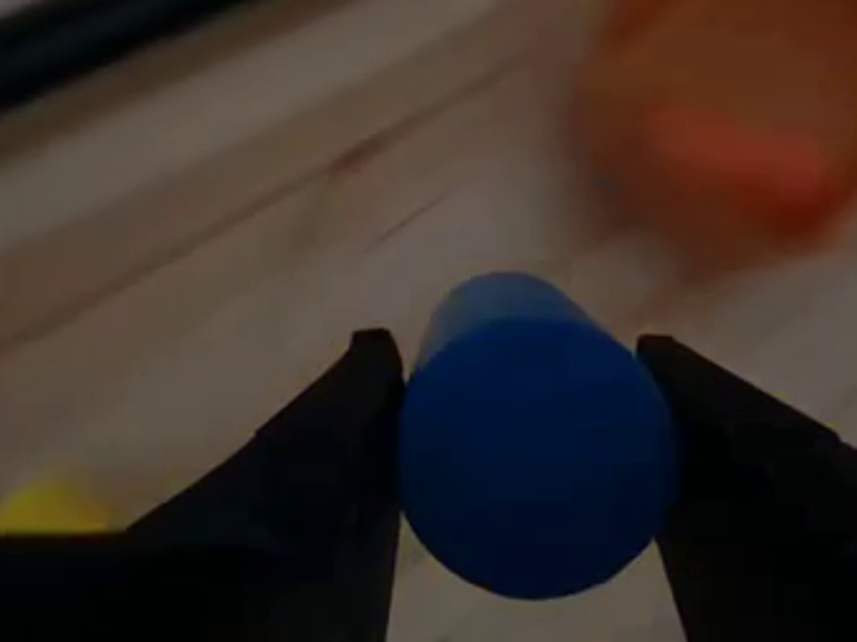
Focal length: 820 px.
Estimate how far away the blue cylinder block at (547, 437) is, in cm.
8.4
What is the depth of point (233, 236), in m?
0.245
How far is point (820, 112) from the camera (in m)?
0.292
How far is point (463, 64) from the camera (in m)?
0.276
